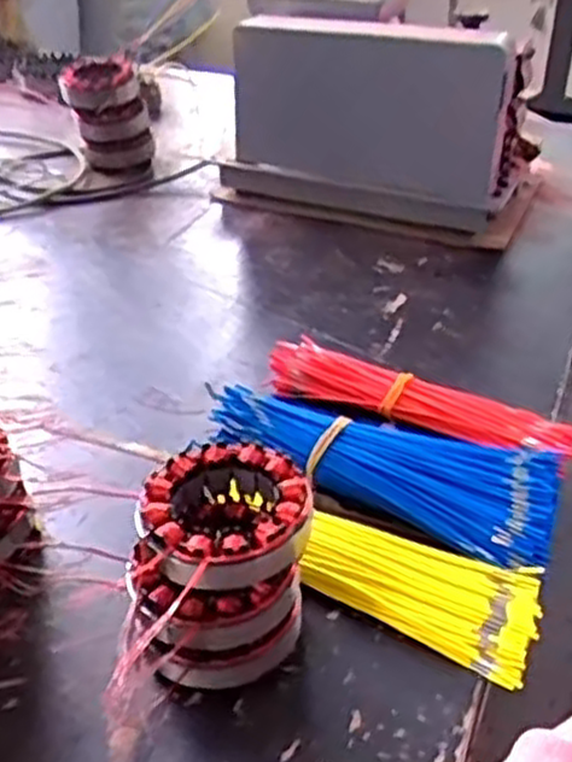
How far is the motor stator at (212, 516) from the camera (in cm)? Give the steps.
Edges: (133, 516), (312, 516)
Real size ≈ 9.4 cm
Size in the image = 312 − 133 = 179 px
Focal length ≈ 850 px
Depth = focal length × real size / size in the image = 850 × 9.4 / 179 = 44.6 cm
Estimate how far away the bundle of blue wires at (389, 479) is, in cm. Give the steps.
Edges: (215, 434), (558, 508)
Real size ≈ 24.3 cm
Size in the image = √((558 − 215)² + (508 − 434)²) = 351 px
Depth = focal length × real size / size in the image = 850 × 24.3 / 351 = 58.8 cm
